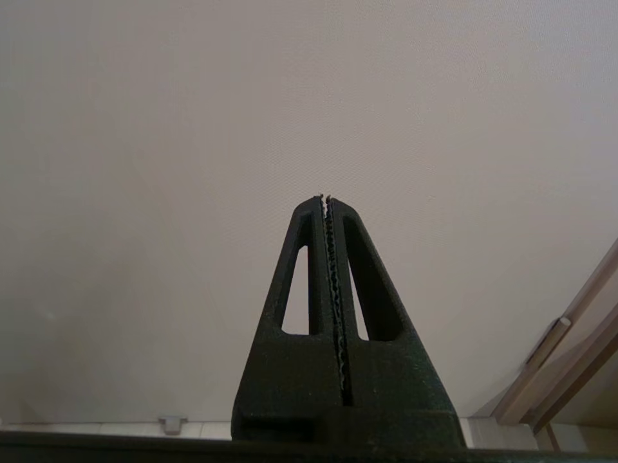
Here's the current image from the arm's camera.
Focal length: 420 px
how far is the spot at (207, 138) from the spot at (524, 280) in real life
Round it. ~0.35 meters.
how far is the spot at (508, 424) from the spot at (141, 111) in real life
Round it. ~0.70 meters.
how far is the spot at (555, 395) from the spot at (285, 116) in real life
Round it. ~0.56 meters.
